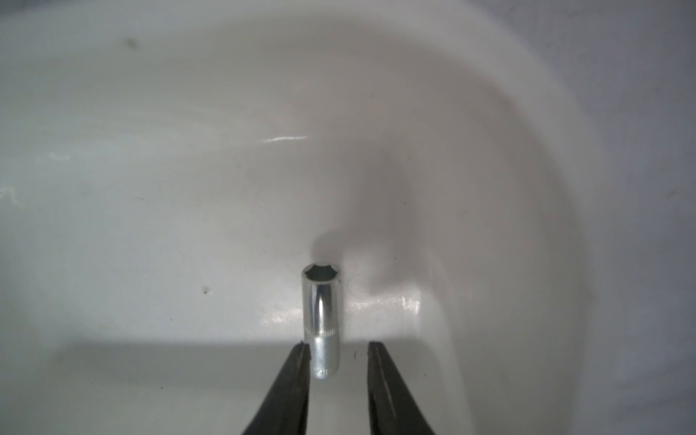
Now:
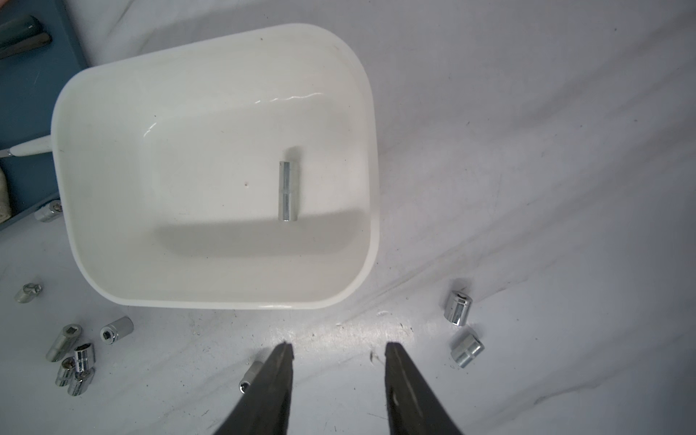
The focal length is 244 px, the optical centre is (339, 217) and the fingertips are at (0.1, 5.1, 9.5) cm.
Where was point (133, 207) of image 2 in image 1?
[16, 325]
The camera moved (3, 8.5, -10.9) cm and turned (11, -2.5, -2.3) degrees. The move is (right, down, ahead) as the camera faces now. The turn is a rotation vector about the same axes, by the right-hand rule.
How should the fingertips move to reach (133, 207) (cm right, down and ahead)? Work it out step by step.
In image 1: (16, 325)
Lens distortion: small
Corrected for the turn = (16, 325) rotated by (-11, 2.5, 2.3) degrees = (8, 364)
Shift in y = 364 - 207 = 157 px
Pixels from centre = 364 - 217 = 147 px
Depth = (focal length × move down - pixels from centre × move ahead) / shift = (244 × 8.5 - 147 × (-10.9)) / 157 = (2074 - (-1602.3)) / 157 = 3676.3 / 157 = 23.4 cm
Right of the camera = (x - centre x) × depth / focal length = (133 - 339) × 23.4 / 244 = -19.8 cm
Down from the camera = (y - centre y) × depth / focal length = (207 - 217) × 23.4 / 244 = -1.0 cm
Offset = (right, down, depth) - fingertips = (-19.8, -1.0, 23.4) - (0.1, 5.1, 9.5) = (-19.9, -6.1, 13.9) cm
Is that point where the fingertips would close? no
